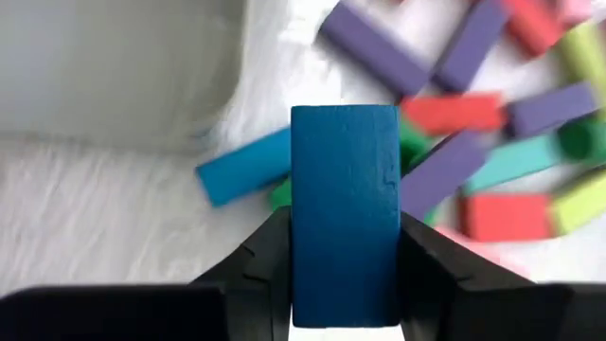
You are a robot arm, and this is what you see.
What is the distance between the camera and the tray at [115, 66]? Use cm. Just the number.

17.5

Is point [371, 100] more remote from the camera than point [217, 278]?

Yes

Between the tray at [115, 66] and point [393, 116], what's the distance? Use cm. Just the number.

16.6

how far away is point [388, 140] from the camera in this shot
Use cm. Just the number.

8.3

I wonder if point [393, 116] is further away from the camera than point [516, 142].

No

